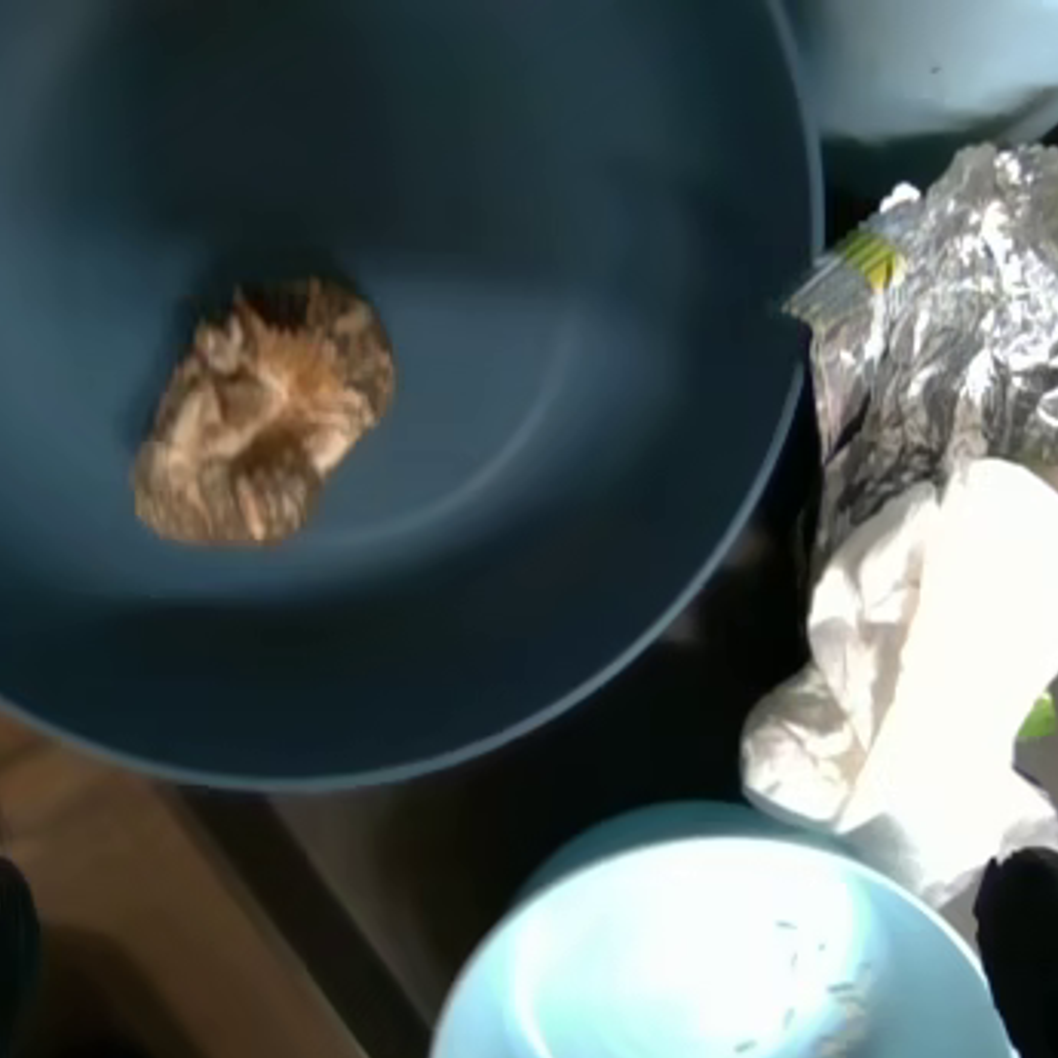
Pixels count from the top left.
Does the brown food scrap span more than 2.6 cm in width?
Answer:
yes
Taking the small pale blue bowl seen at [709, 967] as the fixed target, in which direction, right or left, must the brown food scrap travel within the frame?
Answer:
right
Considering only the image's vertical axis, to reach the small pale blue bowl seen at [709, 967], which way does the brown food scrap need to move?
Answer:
down
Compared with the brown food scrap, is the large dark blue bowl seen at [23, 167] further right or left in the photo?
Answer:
left
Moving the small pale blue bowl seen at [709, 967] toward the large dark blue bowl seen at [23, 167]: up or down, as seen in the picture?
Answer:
up
